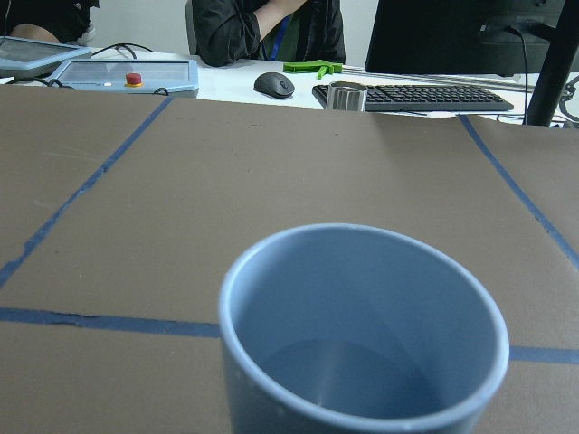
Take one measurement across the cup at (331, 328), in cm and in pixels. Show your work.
Real size: about 7.6 cm
Edge pixels: (221, 328), (506, 328)
Apparent size = 506 - 221 = 285 px
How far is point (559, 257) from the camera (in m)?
0.325
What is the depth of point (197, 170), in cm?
40.5
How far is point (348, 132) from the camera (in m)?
0.515
